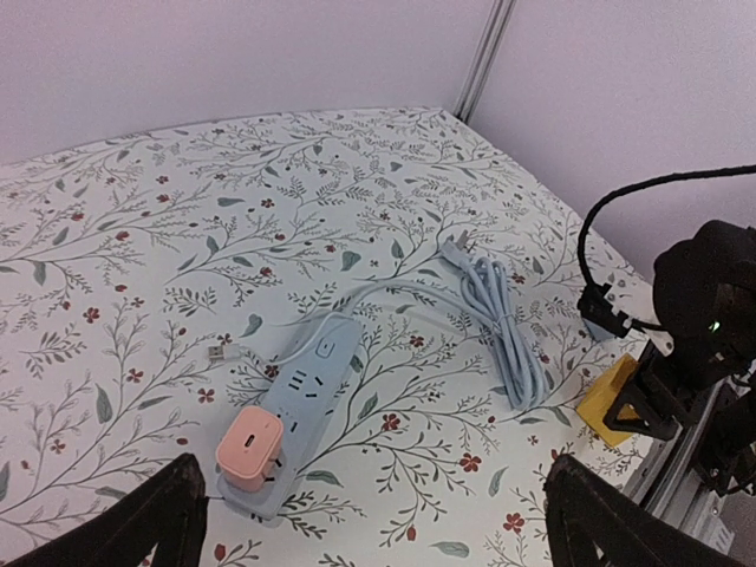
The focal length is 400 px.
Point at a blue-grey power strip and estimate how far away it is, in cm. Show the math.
Position in the image: (302, 390)
Endpoints: (265, 396), (324, 429)
Apparent size = sqrt((324 - 265)^2 + (429 - 396)^2) = 68 px
True size: about 4.7 cm
Depth = focal length * true size / apparent size = 400 * 4.7 / 68 = 27.6 cm
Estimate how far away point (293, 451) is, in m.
0.25
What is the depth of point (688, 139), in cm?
48.8
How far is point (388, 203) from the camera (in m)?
0.51
